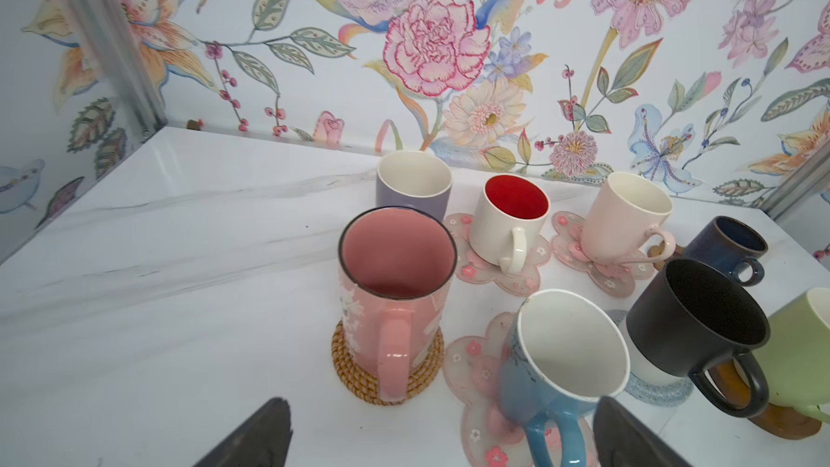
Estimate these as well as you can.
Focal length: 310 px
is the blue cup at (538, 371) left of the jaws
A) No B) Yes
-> A) No
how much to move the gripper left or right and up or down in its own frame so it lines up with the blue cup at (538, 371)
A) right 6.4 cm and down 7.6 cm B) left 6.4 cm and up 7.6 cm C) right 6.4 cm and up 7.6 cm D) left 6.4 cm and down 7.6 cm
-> A) right 6.4 cm and down 7.6 cm
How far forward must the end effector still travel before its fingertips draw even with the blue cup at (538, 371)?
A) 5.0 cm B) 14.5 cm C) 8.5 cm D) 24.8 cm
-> C) 8.5 cm
